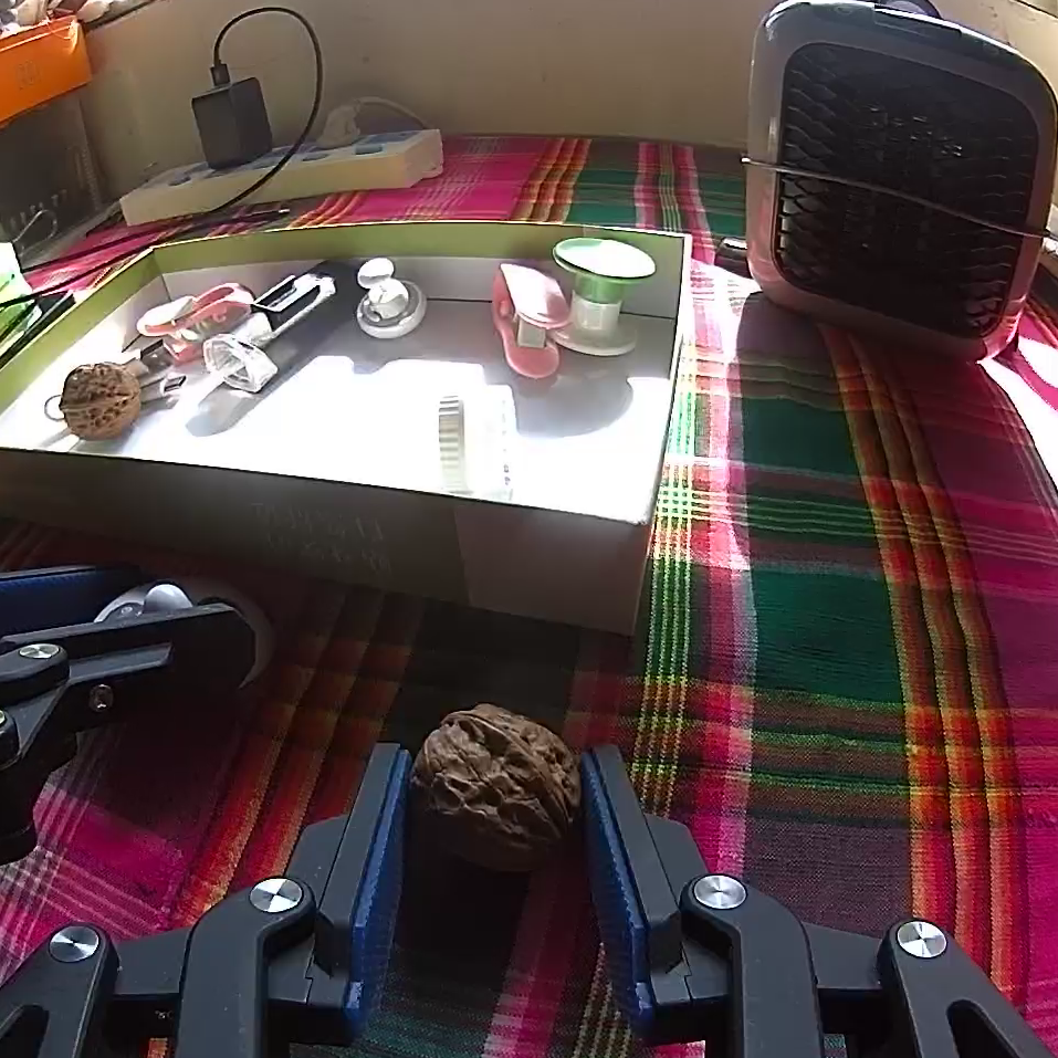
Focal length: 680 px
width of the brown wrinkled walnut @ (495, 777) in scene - 2.8 cm.
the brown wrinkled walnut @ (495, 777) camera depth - 10.6 cm.
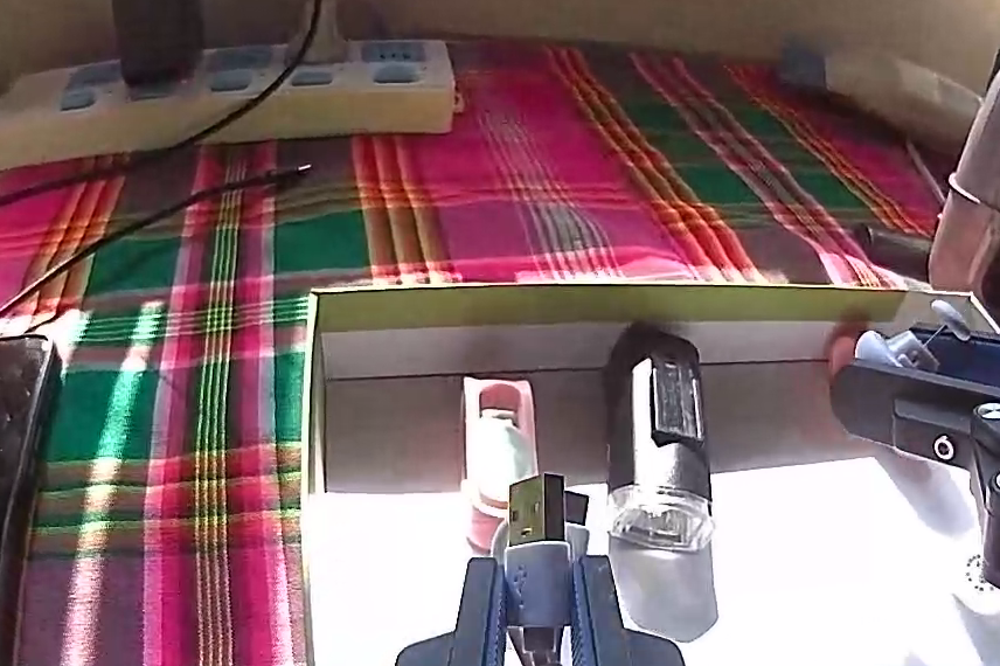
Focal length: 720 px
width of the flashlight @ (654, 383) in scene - 2.6 cm.
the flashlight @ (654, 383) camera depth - 20.1 cm.
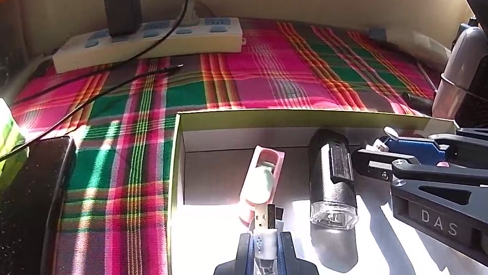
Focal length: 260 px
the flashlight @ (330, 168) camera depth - 15.3 cm.
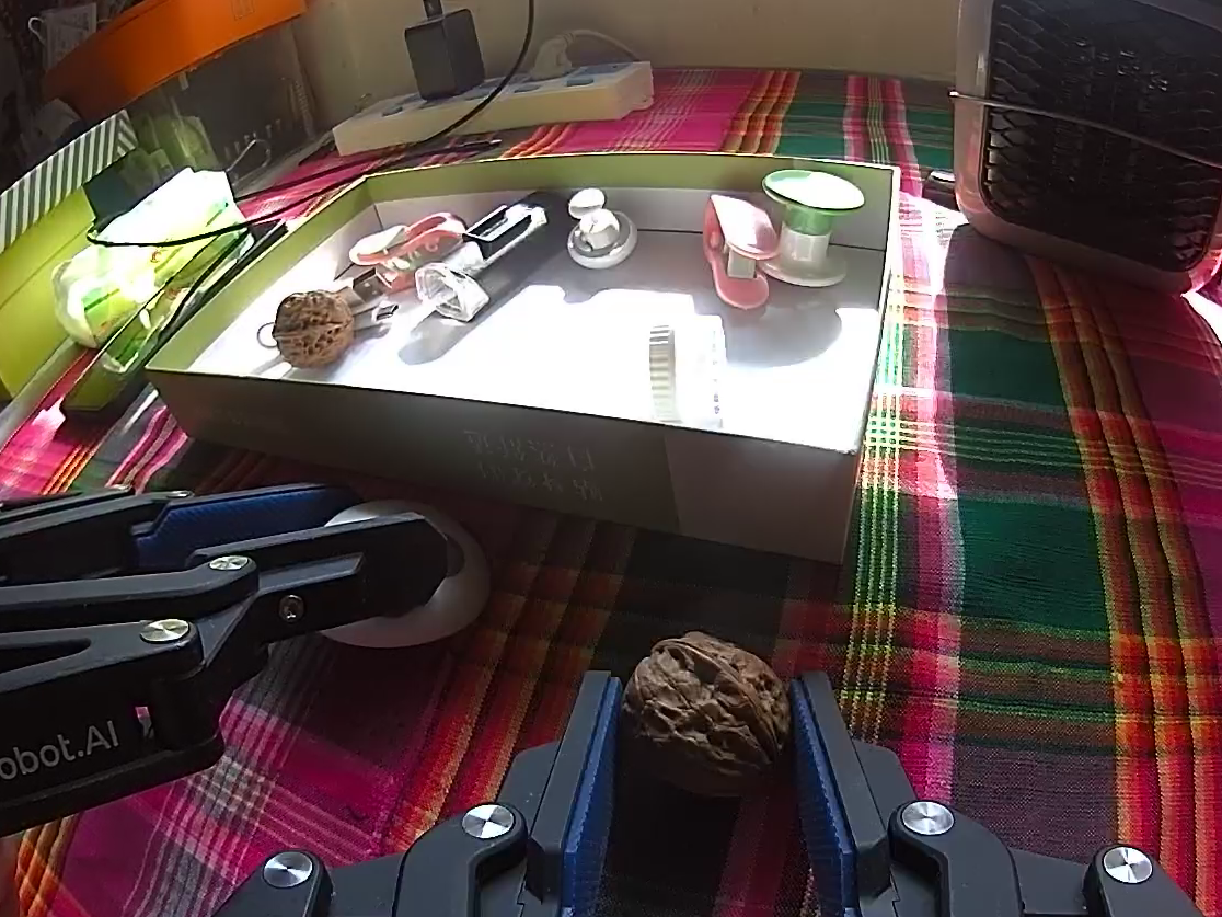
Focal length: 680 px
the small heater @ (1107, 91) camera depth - 16.3 cm.
